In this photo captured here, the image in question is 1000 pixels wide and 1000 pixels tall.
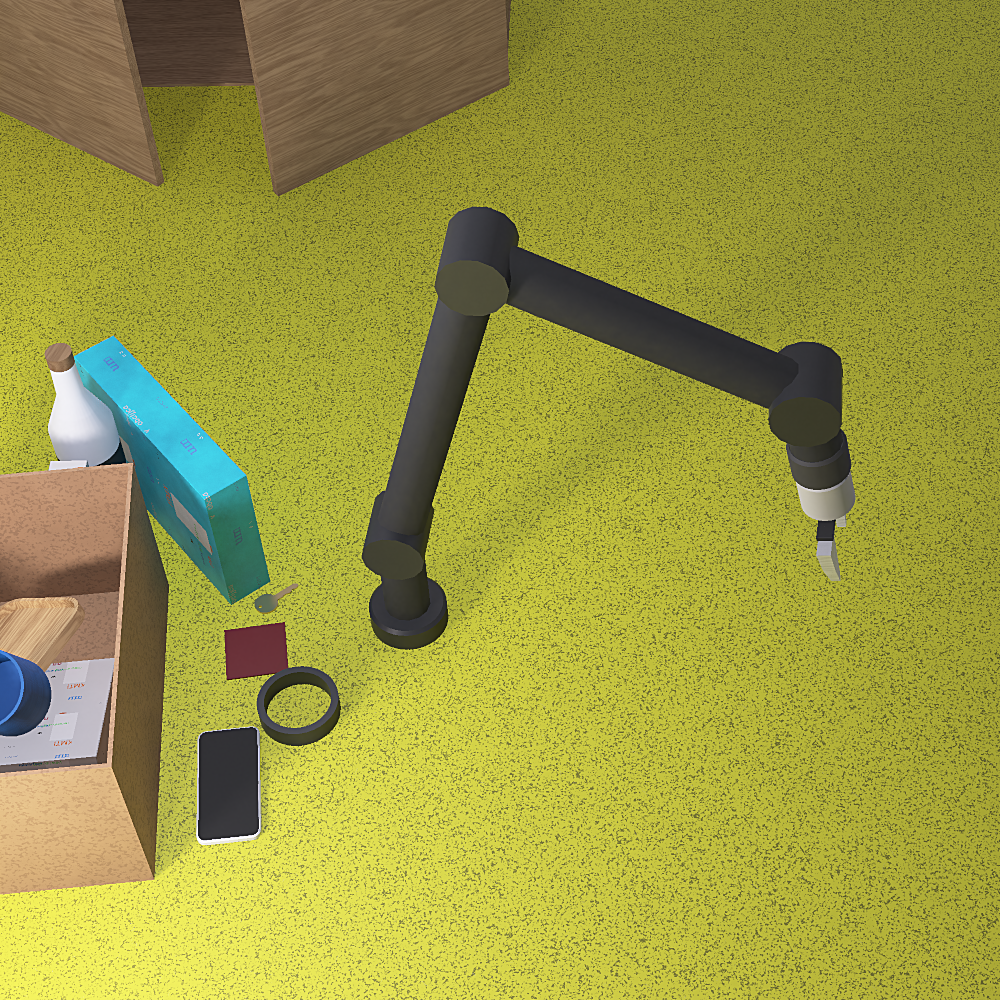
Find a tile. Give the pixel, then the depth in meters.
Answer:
(255, 651), 2.100 meters

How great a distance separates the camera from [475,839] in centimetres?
192.6

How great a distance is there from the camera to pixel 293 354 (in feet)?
7.962

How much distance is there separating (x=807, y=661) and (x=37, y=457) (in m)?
1.011

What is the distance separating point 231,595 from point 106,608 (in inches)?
6.01

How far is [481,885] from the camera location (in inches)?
74.39

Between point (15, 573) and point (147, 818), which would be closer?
point (147, 818)

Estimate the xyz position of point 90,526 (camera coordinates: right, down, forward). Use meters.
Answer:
(-0.471, 0.030, 2.075)

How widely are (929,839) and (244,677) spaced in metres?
0.783

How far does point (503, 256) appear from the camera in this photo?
5.427 feet

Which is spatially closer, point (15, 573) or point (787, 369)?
point (787, 369)

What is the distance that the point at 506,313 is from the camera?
8.074 feet

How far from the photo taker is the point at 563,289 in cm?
167.1

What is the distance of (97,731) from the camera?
191.9cm

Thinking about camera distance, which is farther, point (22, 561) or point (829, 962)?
point (22, 561)

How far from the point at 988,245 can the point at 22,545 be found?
4.473 feet

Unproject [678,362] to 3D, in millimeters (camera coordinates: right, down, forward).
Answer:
(169, -130, 1704)

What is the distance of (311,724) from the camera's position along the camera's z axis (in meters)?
2.003
